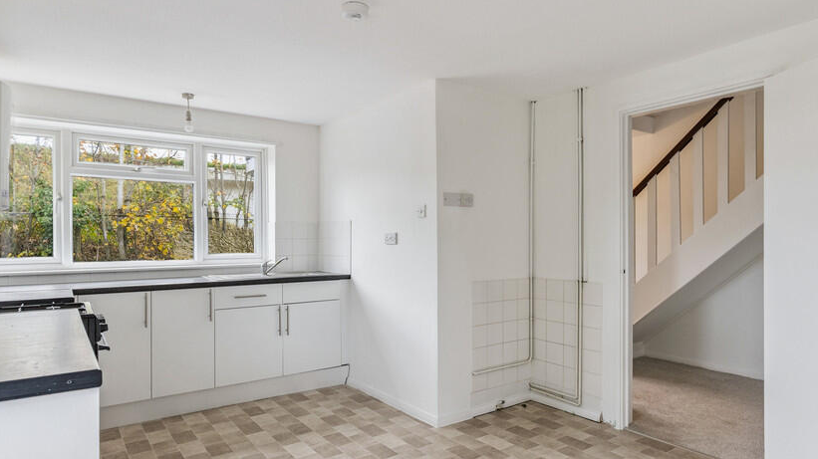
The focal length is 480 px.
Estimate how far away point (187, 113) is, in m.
3.478
